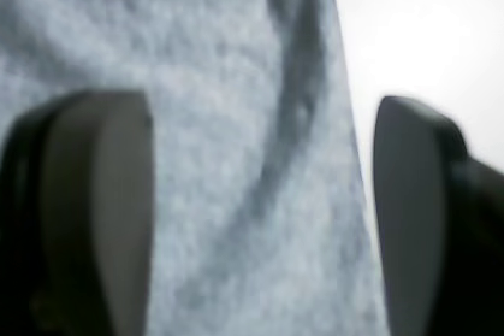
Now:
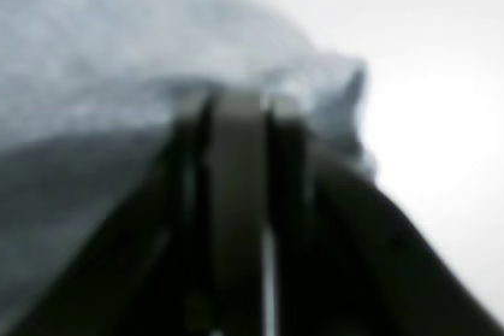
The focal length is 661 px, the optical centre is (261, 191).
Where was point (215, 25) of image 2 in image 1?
out of view
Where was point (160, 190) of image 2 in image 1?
on the gripper
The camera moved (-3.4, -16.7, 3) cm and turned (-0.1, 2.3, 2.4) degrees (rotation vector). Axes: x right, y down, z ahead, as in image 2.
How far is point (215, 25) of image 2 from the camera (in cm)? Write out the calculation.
In image 1: out of view, so can't triangulate
Estimated depth ≈ 18.8 cm
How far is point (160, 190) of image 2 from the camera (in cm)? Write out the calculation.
In image 1: it moves with the camera, so can't triangulate
Estimated depth ≈ 9.4 cm
